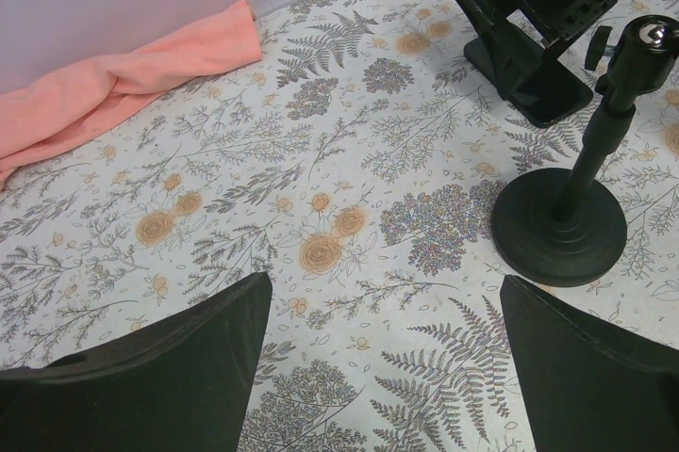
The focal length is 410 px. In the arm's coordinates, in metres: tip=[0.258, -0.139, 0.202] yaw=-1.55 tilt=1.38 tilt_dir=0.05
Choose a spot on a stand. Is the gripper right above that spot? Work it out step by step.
Stand: pixel (559, 225)
Where the gripper would land: (422, 372)
Gap right in the image ~ 0.121 m
Gap up in the image ~ 0.113 m
Image right, in the arm's axes = (cos(yaw), sin(yaw)) = (cos(-1.55), sin(-1.55)) = (0.021, -1.000)
Image up, in the arm's axes = (-sin(yaw), cos(yaw)) = (1.000, 0.021)
Move = gap right * image right + gap up * image up = 0.121 * (0.021, -1.000) + 0.113 * (1.000, 0.021) = (0.116, -0.119) m
Goal = tip + move = (0.258, -0.139) + (0.116, -0.119) = (0.374, -0.258) m
Distance to move = sqrt(0.116**2 + (-0.119)**2) = 0.166 m
Lined up (within 0.02 m)? 0.166 >= 0.02, so no
